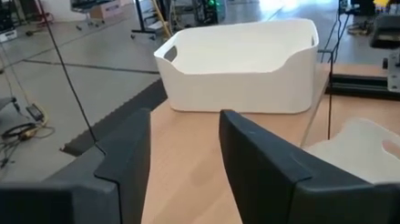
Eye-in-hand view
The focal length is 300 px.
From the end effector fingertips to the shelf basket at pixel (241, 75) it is 26 centimeters.
